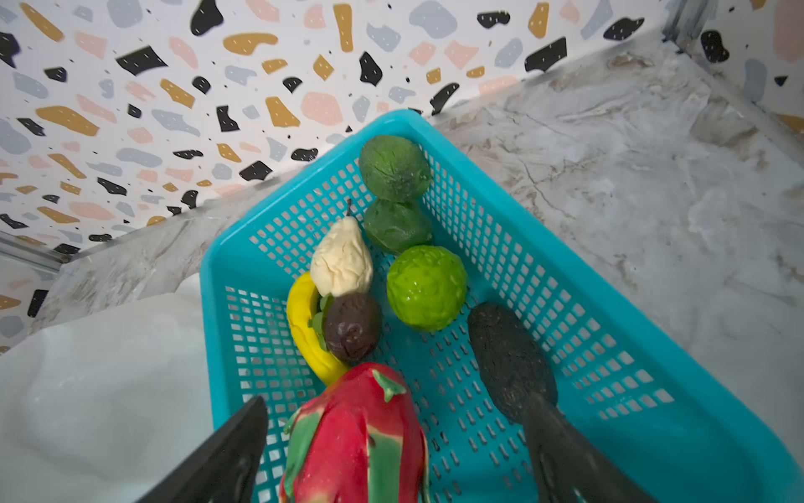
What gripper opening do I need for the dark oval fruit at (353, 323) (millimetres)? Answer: Around 51 millimetres across.
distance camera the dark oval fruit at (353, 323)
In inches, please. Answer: 9.8 inches from the camera.
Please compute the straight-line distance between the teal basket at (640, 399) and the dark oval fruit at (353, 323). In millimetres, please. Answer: It comes to 199 millimetres.
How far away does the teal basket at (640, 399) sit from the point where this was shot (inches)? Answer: The depth is 6.3 inches.
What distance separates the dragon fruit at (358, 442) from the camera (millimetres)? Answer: Around 164 millimetres.
